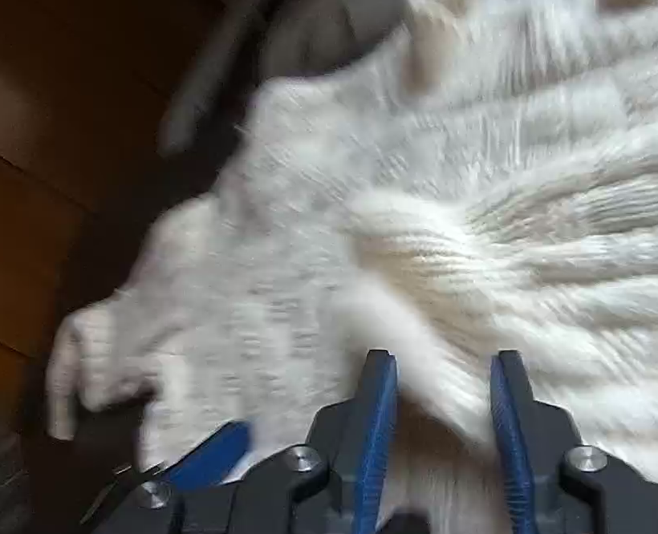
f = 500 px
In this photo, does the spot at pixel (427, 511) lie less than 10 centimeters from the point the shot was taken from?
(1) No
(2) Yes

(1)

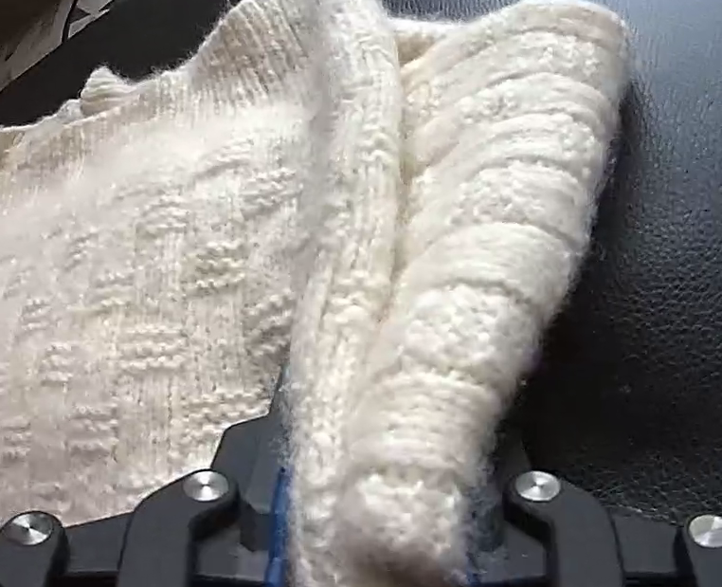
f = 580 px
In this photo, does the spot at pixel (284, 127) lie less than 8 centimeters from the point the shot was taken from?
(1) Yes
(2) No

(2)

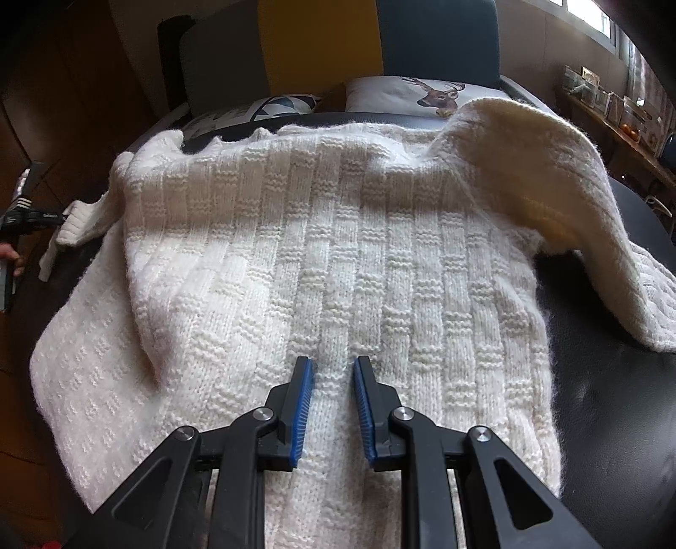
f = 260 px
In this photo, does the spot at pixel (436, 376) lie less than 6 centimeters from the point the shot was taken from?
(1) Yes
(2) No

(2)

